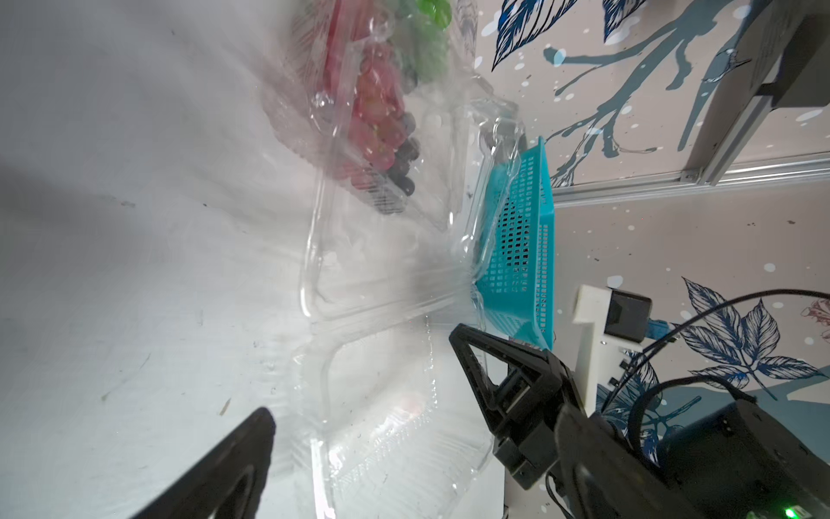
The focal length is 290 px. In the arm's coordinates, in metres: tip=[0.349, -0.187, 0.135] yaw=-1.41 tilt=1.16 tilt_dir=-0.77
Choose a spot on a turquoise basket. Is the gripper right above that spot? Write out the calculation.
Turquoise basket: at (514, 285)
Where the gripper would land: (212, 370)
Error right in the picture: about 0.393 m
Error up in the picture: about 0.042 m
Picture right, in the arm's axes = (cos(yaw), sin(yaw)) = (cos(-1.41), sin(-1.41)) = (0.160, -0.987)
Picture up, in the arm's axes = (-sin(yaw), cos(yaw)) = (0.987, 0.160)
Move = error right * picture right + error up * picture up = 0.393 * (0.160, -0.987) + 0.042 * (0.987, 0.160) = (0.104, -0.381) m
Goal = tip + move = (0.349, -0.187) + (0.104, -0.381) = (0.453, -0.568) m
Distance to move = sqrt(0.104^2 + (-0.381)^2) = 0.395 m
Lined up (within 0.02 m)? 0.395 >= 0.02, so no
